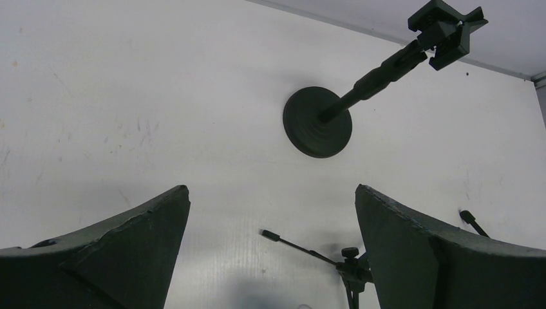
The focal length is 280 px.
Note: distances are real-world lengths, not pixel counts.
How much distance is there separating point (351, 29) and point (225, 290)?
469 millimetres

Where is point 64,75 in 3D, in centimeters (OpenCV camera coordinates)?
(-25.0, -9.7, 32.5)

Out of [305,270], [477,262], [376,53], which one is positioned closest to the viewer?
[477,262]

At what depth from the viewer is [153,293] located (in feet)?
0.341

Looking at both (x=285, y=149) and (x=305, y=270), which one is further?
(x=285, y=149)

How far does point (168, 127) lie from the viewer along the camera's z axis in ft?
1.150

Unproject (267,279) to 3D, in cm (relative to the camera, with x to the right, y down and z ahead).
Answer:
(-1.1, 15.1, 34.5)

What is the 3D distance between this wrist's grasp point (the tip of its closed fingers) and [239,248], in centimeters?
21.9

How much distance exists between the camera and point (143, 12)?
1.237 ft

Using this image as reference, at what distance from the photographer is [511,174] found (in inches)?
21.65

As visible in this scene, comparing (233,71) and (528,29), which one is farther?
(528,29)

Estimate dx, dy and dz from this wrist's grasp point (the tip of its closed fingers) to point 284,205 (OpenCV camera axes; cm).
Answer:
(1.2, 4.6, 22.7)

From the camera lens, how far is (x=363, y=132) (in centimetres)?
45.1

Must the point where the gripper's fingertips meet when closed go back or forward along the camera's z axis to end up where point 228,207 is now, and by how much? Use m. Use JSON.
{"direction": "forward", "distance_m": 0.201}

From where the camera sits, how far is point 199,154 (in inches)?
13.99

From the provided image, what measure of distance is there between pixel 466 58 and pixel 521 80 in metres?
0.163

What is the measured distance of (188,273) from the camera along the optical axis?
317 millimetres

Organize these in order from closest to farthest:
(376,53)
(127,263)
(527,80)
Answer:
(127,263), (376,53), (527,80)

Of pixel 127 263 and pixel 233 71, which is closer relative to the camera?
pixel 127 263

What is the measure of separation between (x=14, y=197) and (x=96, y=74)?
0.160 meters

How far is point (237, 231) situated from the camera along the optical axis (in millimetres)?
347

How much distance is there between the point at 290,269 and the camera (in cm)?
35.8

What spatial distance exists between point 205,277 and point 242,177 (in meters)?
0.127

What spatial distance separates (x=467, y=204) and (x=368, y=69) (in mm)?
297

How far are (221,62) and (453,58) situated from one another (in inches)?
11.37

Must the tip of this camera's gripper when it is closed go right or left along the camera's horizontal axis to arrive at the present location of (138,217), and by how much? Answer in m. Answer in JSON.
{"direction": "left", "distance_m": 0.046}

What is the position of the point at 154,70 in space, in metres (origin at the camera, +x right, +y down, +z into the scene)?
(-0.159, -0.114, 0.362)
